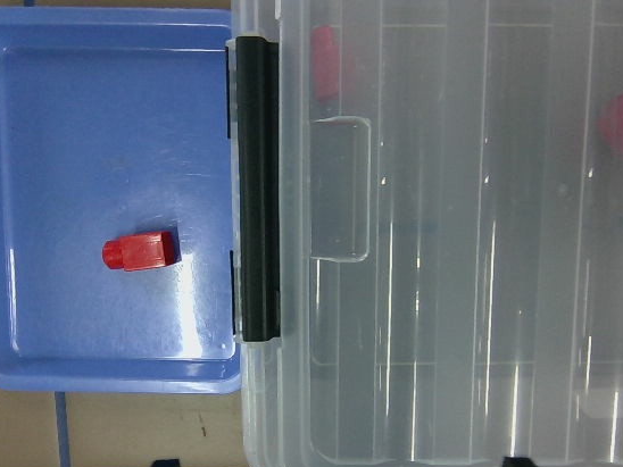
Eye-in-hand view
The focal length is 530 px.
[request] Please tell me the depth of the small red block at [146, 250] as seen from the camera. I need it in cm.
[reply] It's roughly 45.9 cm from the lens.
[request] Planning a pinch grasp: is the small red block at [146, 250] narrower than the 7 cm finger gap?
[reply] Yes.
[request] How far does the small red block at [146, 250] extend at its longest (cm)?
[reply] I'd guess 6.1 cm.
